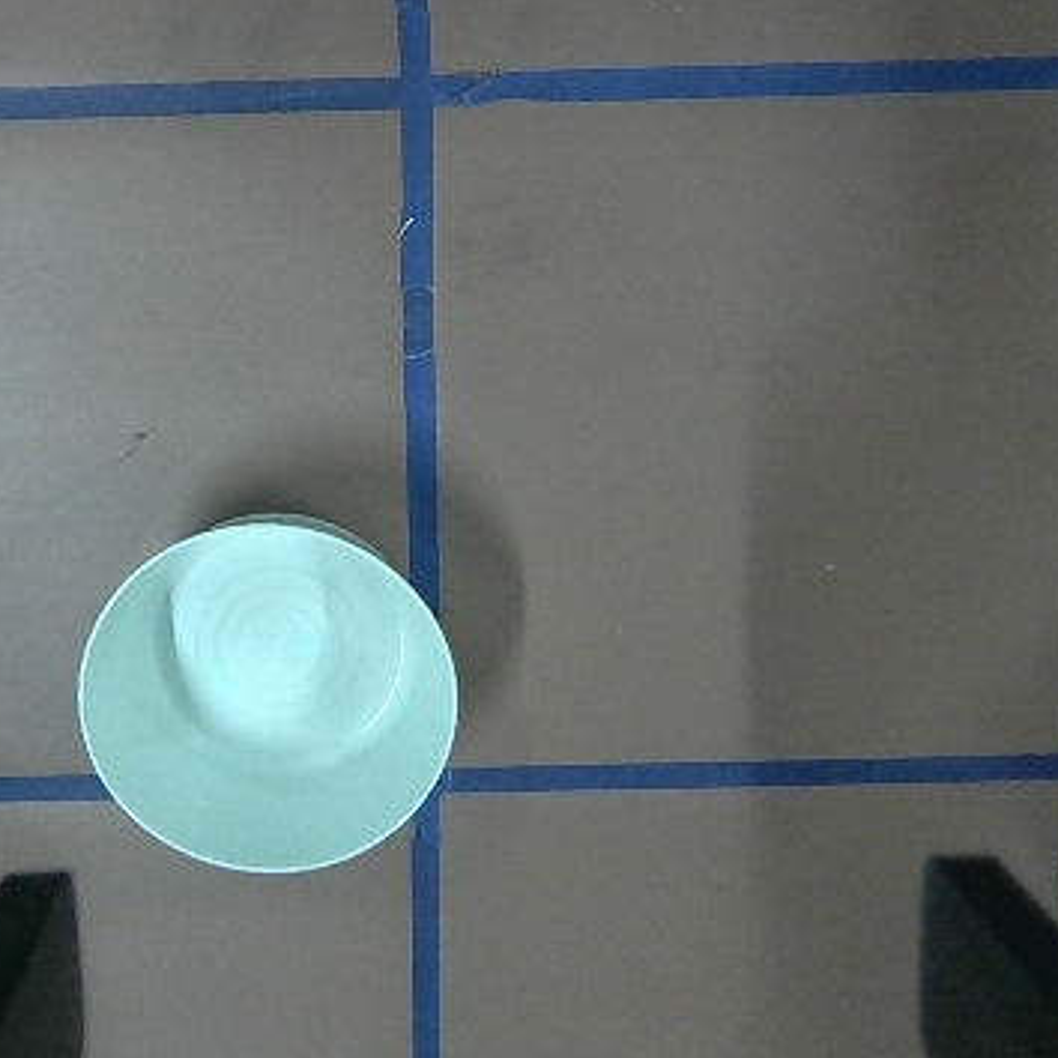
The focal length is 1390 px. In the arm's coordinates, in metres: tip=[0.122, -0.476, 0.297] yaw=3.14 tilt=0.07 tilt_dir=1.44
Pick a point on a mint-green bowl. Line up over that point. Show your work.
Mint-green bowl: pixel (270, 697)
Going straight down, the gripper lands at: (435, 402)
Gap right in the picture ≈ -0.059 m
Gap up in the picture ≈ -0.103 m
Picture right, in the arm's axes = (cos(yaw), sin(yaw)) = (cos(3.14), sin(3.14)) = (-1.000, 0.002)
Picture up, in the arm's axes = (-sin(yaw), cos(yaw)) = (-0.002, -1.000)
Move = gap right × picture right + gap up × picture up = -0.059 × (-1.000, 0.002) + (-0.103) × (-0.002, -1.000) = (0.059, 0.103) m
Goal = tip + move = (0.122, -0.476) + (0.059, 0.103) = (0.181, -0.373) m
Length of the move = √(0.059² + 0.103²) = 0.119 m
Lined up before the move (within 0.02 m)? 0.119 ≥ 0.02, so no
